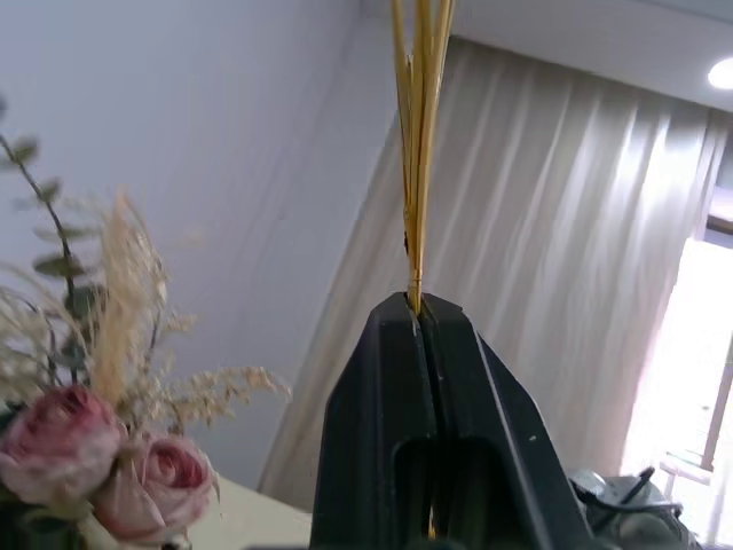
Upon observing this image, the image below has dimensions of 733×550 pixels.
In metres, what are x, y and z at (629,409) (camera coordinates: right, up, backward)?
(0.865, -0.432, -1.469)

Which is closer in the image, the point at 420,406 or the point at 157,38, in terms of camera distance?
the point at 420,406

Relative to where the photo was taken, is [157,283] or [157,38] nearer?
[157,283]

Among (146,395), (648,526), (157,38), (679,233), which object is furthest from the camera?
(679,233)

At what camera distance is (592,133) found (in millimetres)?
1543

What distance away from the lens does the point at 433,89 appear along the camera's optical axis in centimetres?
7.8

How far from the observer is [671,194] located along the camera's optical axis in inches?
58.93

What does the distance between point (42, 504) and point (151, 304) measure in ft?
0.263

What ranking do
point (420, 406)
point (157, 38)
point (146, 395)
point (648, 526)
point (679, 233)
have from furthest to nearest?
point (679, 233) > point (157, 38) > point (648, 526) > point (146, 395) > point (420, 406)

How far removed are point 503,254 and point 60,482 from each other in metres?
1.517

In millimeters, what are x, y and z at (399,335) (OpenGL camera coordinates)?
(5, -10, -76)

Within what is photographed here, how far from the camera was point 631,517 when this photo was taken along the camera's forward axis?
0.362 m

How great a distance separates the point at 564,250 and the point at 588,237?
0.091 meters

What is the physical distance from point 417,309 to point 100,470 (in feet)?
0.456

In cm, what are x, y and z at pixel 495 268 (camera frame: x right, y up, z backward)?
(44.1, 3.3, -154.5)

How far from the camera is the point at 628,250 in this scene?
1.497 m

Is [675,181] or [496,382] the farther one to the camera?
[675,181]

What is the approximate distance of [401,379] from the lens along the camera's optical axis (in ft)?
0.221

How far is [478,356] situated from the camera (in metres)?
0.070

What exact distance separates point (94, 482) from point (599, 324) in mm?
1605

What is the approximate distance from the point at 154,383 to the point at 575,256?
155.3 centimetres

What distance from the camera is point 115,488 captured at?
161mm

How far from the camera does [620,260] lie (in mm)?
1498
